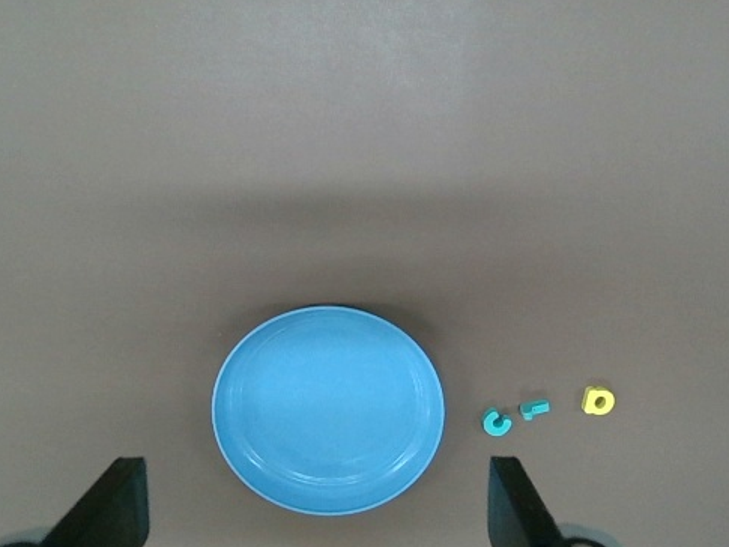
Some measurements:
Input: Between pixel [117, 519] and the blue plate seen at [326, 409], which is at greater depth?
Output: The blue plate seen at [326, 409] is further away.
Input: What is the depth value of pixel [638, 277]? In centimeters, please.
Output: Close to 49.7 centimeters.
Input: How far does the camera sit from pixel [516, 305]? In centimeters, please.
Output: The camera is 50.2 centimeters from pixel [516, 305].
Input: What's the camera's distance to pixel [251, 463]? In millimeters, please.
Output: 522 millimeters, roughly.
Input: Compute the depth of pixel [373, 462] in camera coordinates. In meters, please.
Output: Somewhere near 0.533 meters.
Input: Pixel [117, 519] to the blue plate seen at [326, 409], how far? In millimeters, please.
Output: Approximately 394 millimeters.
